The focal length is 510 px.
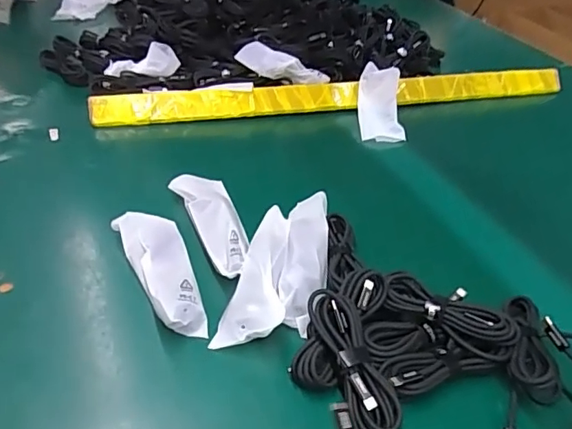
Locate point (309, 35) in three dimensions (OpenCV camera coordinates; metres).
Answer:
(0.038, -0.289, 0.829)

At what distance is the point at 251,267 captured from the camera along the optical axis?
0.46 meters

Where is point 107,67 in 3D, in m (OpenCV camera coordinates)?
(-0.269, -0.222, 0.775)

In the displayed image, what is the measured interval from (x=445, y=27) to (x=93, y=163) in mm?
1023

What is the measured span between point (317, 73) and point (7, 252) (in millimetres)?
488

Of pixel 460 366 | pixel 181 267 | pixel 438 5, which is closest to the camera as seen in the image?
pixel 460 366

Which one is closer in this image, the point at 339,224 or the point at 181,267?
the point at 181,267

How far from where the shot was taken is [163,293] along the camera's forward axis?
41.2cm

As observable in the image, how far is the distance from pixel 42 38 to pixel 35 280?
2.335 feet

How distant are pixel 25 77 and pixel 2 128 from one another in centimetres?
32.3

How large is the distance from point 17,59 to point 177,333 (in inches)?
30.01

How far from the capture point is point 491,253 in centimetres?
55.9

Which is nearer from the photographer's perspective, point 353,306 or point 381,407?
point 381,407

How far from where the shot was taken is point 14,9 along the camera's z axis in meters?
1.07

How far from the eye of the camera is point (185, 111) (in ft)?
2.29

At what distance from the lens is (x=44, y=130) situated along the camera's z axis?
66.1 cm

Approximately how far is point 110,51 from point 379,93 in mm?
433

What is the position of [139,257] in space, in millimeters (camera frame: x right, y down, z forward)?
(-130, 38, 458)

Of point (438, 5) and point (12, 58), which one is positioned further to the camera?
point (438, 5)

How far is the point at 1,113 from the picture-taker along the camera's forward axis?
27.04 inches

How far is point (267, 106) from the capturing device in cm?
73.0

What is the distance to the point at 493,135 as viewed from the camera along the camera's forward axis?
31.74 inches

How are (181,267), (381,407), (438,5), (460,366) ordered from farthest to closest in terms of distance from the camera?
(438,5) > (181,267) > (460,366) > (381,407)
